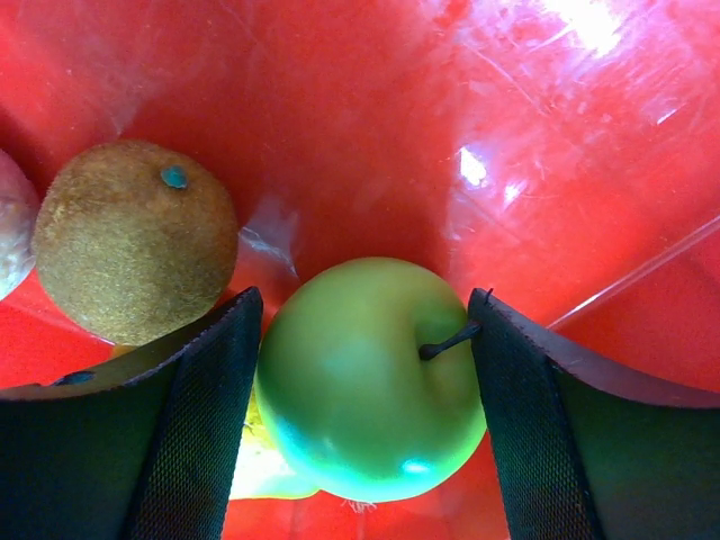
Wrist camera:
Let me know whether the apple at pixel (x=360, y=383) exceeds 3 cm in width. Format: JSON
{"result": true}
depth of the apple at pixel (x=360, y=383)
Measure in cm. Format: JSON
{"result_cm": 12.4}
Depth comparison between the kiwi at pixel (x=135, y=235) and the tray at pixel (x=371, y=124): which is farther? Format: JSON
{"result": "tray"}
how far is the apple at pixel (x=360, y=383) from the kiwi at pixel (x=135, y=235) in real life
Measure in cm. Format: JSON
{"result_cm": 7.3}
